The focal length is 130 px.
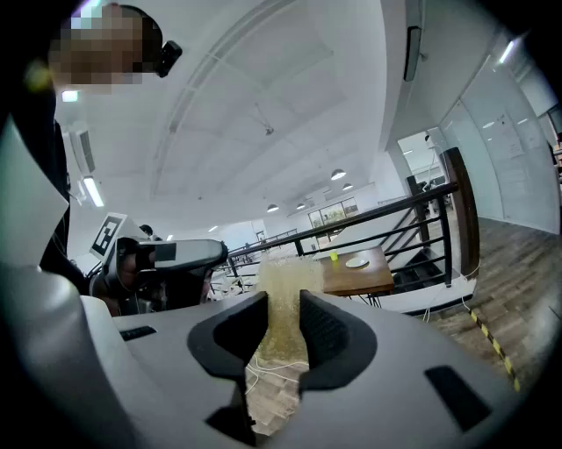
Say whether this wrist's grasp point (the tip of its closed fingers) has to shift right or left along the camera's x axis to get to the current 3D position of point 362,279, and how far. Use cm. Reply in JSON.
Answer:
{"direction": "right", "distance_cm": 44.5}

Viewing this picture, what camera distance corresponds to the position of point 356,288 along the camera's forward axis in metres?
0.591

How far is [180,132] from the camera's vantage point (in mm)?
2173

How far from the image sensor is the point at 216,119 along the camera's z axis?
7.569 feet

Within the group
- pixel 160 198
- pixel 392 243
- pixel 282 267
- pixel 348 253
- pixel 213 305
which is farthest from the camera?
pixel 160 198

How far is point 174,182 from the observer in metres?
3.477

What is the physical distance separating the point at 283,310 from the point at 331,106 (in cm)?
430.5

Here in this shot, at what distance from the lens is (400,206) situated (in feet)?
3.045

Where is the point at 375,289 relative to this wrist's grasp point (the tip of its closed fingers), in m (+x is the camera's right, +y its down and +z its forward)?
(0.449, 0.255, 0.418)

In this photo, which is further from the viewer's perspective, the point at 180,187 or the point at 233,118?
the point at 180,187

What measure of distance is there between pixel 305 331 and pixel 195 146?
4074 mm

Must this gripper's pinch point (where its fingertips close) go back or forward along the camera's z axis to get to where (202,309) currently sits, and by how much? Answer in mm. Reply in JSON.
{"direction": "back", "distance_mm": 41}

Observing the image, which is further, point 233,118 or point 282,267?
point 233,118

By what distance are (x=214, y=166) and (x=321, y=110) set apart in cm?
350.3

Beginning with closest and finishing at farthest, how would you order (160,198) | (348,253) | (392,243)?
(348,253) → (392,243) → (160,198)

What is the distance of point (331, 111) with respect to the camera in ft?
9.369

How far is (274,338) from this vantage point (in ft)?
0.342

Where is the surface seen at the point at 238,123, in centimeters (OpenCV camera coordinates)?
(-106.5, -245.0, 261.2)

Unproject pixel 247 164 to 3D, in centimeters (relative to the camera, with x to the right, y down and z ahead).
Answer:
(-123.4, -211.1, 423.4)

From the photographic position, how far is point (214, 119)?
2288 millimetres

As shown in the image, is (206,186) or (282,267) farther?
(206,186)

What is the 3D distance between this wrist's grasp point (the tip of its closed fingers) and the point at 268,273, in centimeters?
2.0

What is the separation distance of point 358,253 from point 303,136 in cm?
403.2

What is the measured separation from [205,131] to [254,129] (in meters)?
1.221

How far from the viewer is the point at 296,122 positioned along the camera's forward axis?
121.24 inches

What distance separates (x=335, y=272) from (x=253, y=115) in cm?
351.7

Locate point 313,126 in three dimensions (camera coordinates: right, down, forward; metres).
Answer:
(0.885, -2.942, 3.349)
